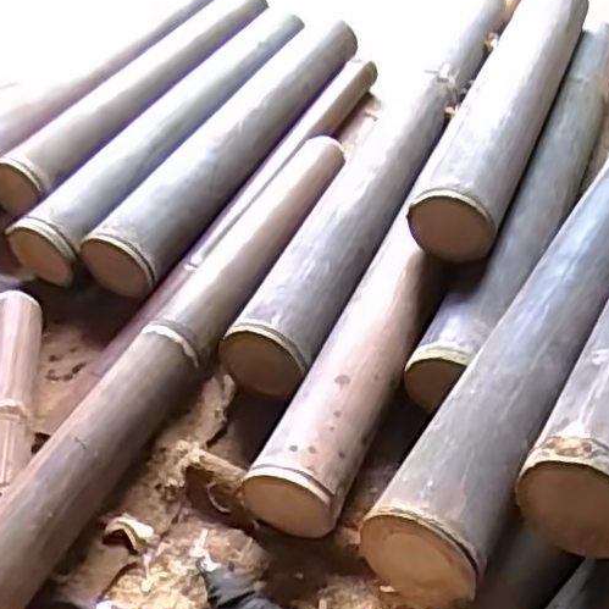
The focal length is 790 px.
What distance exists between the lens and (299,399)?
2.045 ft

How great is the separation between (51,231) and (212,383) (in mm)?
227

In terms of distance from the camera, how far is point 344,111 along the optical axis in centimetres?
102.2

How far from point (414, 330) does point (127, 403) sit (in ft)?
0.788

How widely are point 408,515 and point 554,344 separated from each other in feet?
0.619

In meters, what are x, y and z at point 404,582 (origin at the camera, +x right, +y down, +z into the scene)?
(0.060, 0.167, 0.474)

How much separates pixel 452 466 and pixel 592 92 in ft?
2.135

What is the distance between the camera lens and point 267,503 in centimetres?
58.4

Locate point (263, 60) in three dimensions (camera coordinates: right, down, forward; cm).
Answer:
(-5.5, -32.3, 105.2)

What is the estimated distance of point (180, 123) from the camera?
95.7 centimetres

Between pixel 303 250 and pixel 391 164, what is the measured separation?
0.165 metres

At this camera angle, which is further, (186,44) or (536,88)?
(186,44)

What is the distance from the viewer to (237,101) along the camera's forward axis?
3.137 ft

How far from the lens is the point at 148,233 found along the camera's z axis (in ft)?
2.521

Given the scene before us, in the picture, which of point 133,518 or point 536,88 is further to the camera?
point 536,88

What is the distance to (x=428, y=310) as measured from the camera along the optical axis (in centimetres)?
67.6

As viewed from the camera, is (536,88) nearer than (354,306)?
No

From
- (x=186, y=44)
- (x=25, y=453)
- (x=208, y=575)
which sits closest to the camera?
(x=208, y=575)

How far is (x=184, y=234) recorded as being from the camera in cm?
80.2

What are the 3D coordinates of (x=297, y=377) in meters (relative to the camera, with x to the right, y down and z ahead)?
(-0.006, 0.061, 0.655)

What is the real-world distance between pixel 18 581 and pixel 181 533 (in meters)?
0.121

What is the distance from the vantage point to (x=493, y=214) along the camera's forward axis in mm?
693

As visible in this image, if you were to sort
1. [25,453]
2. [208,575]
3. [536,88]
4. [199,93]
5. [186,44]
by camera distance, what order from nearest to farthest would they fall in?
[208,575], [25,453], [536,88], [199,93], [186,44]
